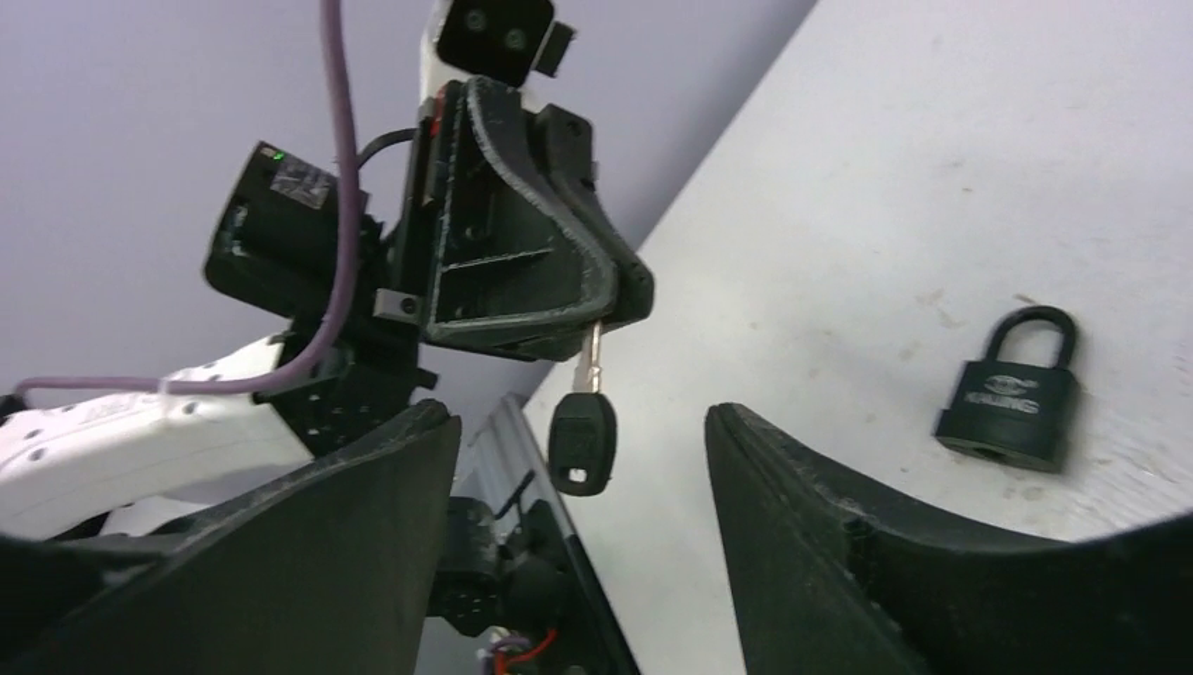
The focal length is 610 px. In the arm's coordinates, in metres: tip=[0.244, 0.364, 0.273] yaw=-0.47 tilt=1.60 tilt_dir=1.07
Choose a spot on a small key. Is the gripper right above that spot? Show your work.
Small key: at (581, 436)
Going straight down, the gripper lands at: (613, 428)
Error right in the image ≈ -0.010 m
Error up in the image ≈ 0.003 m
Image right, in the arm's axes = (cos(yaw), sin(yaw)) = (cos(-0.47), sin(-0.47)) = (0.892, -0.453)
Image up, in the arm's axes = (-sin(yaw), cos(yaw)) = (0.453, 0.892)
Move = error right * image right + error up * image up = -0.010 * (0.892, -0.453) + 0.003 * (0.453, 0.892) = (-0.008, 0.007) m
Target = tip + move = (0.244, 0.364) + (-0.008, 0.007) = (0.236, 0.371) m
Distance to move = sqrt((-0.008)^2 + 0.007^2) = 0.011 m
Lined up (within 0.02 m)? 0.011 < 0.02, so yes
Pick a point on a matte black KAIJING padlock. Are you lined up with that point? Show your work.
Matte black KAIJING padlock: at (1005, 421)
Going straight down, the gripper lands at: (613, 428)
Error right in the image ≈ 0.044 m
Error up in the image ≈ 0.083 m
Image right, in the arm's axes = (cos(yaw), sin(yaw)) = (cos(-0.47), sin(-0.47)) = (0.892, -0.453)
Image up, in the arm's axes = (-sin(yaw), cos(yaw)) = (0.453, 0.892)
Move = error right * image right + error up * image up = 0.044 * (0.892, -0.453) + 0.083 * (0.453, 0.892) = (0.077, 0.054) m
Target = tip + move = (0.244, 0.364) + (0.077, 0.054) = (0.321, 0.418) m
Distance to move = sqrt(0.077^2 + 0.054^2) = 0.094 m
Lined up (within 0.02 m)? 0.094 >= 0.02, so no
